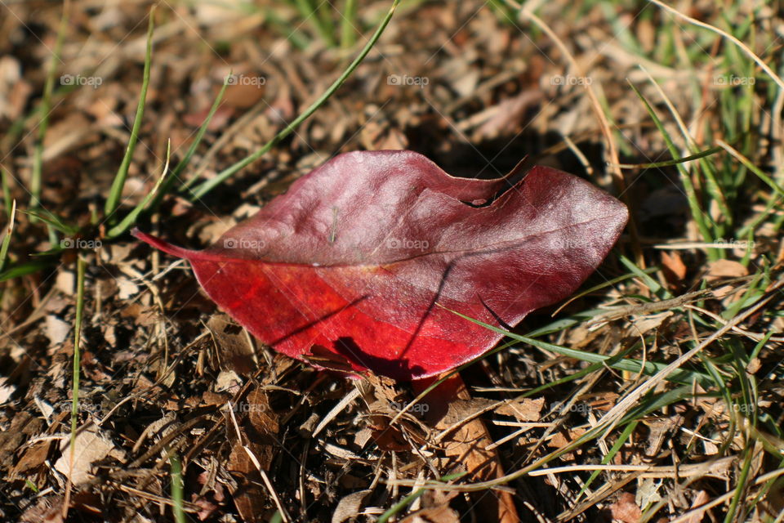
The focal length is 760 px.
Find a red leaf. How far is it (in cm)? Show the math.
Pixel: (403, 261)
Opposite edges: (138, 237), (620, 233)
Apparent span = sqrt((620 - 138)**2 + (237 - 233)**2) = 482 px
Physical span ~ 7.1 cm
Depth = focal length * physical span / apparent span = 760 * 7.1 / 482 = 11.2 cm
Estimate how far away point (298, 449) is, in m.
0.113
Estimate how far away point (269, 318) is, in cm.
11.3
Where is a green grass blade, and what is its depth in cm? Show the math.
Pixel: (598, 359)
Opposite edges: (443, 307), (708, 383)
Apparent span = sqrt((708 - 443)**2 + (383 - 307)**2) = 276 px
Physical span ~ 4.0 cm
Depth = focal length * physical span / apparent span = 760 * 4.0 / 276 = 11.0 cm
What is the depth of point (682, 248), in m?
0.124
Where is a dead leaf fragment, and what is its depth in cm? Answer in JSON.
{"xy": [83, 454], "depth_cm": 11.0}
